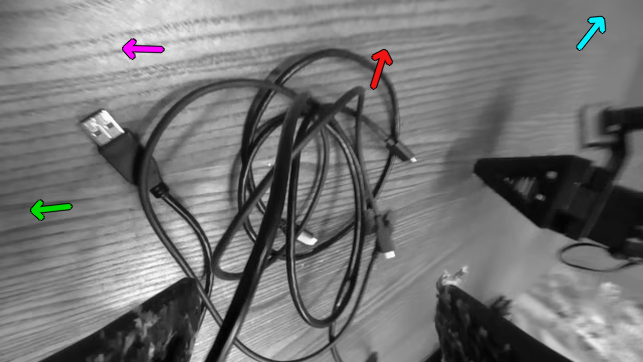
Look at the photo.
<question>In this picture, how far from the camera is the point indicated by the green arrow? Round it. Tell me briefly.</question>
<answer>The point indicated by the green arrow sits about 14 centimeters away.</answer>
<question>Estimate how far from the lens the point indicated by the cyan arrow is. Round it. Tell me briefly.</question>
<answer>Around 50 centimeters.</answer>
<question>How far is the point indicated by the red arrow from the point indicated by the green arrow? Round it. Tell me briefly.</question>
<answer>About 23 centimeters apart.</answer>
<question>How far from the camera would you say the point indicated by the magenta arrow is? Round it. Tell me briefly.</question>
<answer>Depth: 14 centimeters.</answer>
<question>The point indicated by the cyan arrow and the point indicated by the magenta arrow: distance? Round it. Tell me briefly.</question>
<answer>~66 centimeters</answer>
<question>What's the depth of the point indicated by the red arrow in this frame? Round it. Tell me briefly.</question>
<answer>It's roughly 24 centimeters from the lens.</answer>
